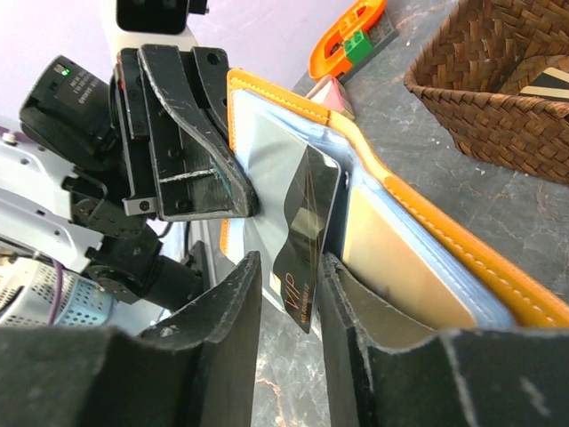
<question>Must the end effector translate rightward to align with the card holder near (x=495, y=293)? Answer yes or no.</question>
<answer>yes</answer>
